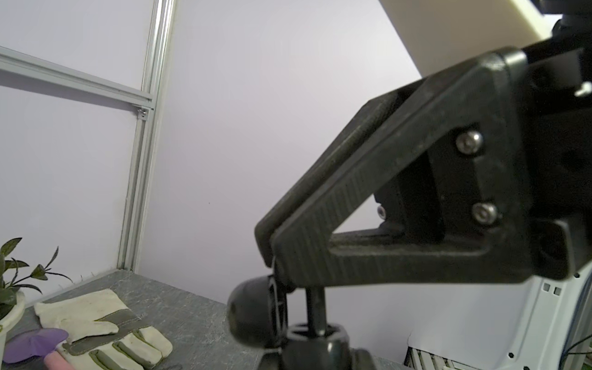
Taking depth into account, the spot at pixel (x=520, y=53) and the spot at pixel (x=309, y=286) are 3 inches apart.
The z-distance from the camera to the spot at pixel (x=359, y=60) is 27 inches.
Of the spot at pixel (x=35, y=176) and the spot at pixel (x=349, y=189), the one farther from the camera is the spot at pixel (x=35, y=176).
The estimated depth of the spot at pixel (x=282, y=48) from the camera is 28 inches.
Of the spot at pixel (x=520, y=53) and the spot at pixel (x=301, y=129), the more remote from the camera is the spot at pixel (x=301, y=129).
Along the camera's viewing axis, the spot at pixel (x=309, y=286) is 3 inches out.
The segment joining the spot at pixel (x=359, y=60) and the spot at pixel (x=282, y=48) has a length of 7 inches.
